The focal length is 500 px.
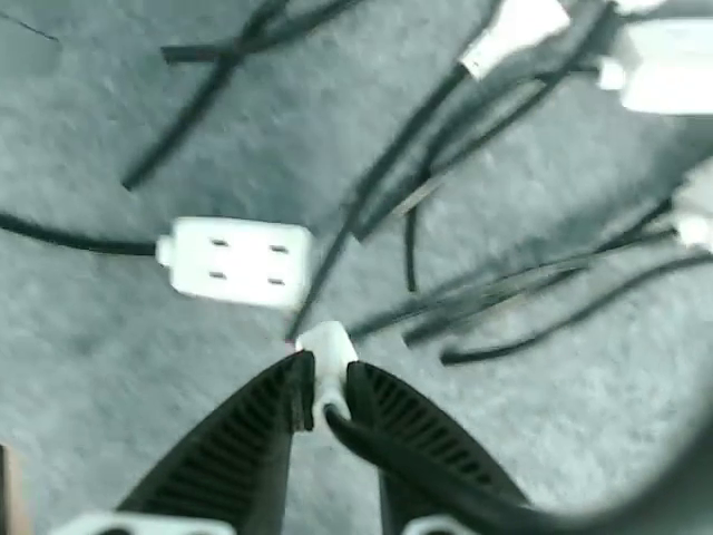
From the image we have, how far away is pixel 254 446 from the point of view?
0.094 meters

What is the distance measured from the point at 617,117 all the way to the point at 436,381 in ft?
0.425

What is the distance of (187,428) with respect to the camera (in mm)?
211

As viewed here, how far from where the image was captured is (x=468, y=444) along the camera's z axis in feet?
0.302

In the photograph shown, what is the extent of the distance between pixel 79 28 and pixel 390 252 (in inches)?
5.86

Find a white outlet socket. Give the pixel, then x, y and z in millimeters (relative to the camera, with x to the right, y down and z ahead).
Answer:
[234, 259], at (-53, -3, 193)

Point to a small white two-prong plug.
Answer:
(325,357)

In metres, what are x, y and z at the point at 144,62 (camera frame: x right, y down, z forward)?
(-0.088, -0.080, 0.196)

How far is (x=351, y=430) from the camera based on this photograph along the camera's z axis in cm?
9.9

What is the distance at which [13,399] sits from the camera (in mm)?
209

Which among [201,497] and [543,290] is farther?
[543,290]

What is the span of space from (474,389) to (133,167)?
165 millimetres

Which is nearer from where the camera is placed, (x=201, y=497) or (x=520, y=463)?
(x=201, y=497)

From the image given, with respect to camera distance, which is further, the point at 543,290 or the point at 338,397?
the point at 543,290

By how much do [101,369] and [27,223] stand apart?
0.066 metres

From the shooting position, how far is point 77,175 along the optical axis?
0.657ft

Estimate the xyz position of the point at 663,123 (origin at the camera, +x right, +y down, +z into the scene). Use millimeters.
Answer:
(117, -58, 202)

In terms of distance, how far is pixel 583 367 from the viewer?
21.1cm

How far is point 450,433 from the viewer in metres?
0.095
